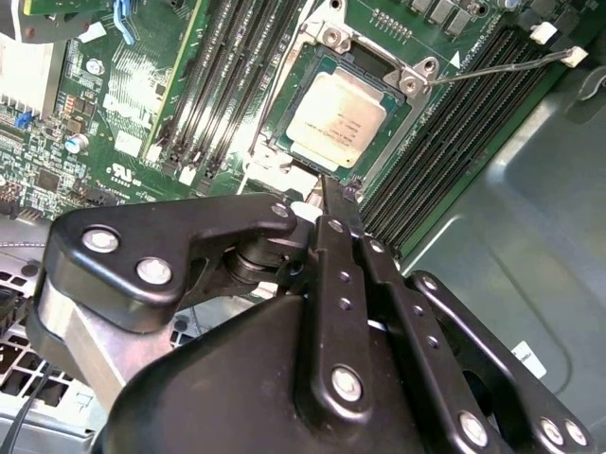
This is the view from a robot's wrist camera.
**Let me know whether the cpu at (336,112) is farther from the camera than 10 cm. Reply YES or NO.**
YES

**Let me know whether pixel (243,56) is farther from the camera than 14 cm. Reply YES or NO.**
YES

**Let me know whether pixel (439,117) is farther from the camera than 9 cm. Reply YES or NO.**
YES

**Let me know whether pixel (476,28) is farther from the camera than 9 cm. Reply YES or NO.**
YES

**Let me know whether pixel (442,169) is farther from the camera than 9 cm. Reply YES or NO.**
YES

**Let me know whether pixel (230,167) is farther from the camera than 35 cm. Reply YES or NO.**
NO

